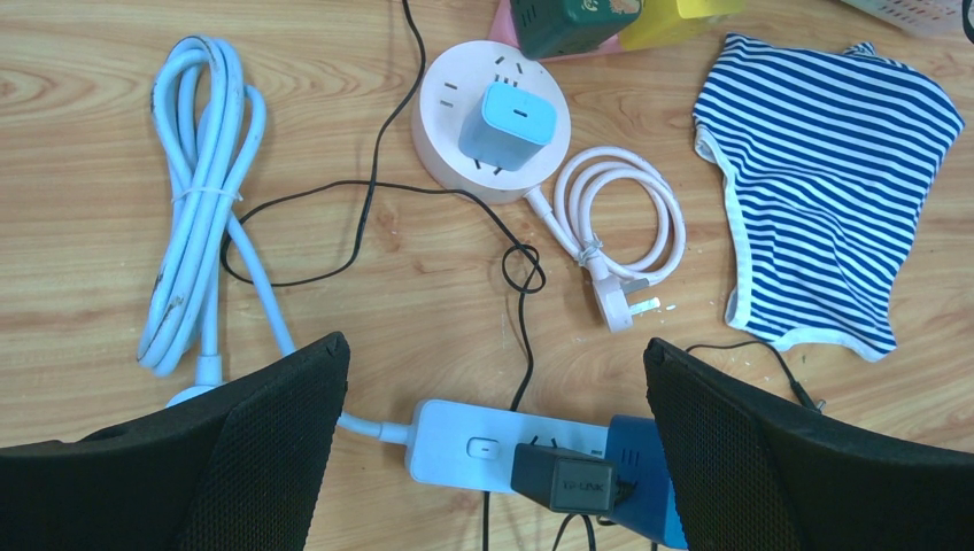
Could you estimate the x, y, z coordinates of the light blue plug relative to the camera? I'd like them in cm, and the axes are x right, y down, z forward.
(0.7, -8.2, 26.1)

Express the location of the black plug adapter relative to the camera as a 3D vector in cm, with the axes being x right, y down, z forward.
(3.2, 9.3, 23.2)

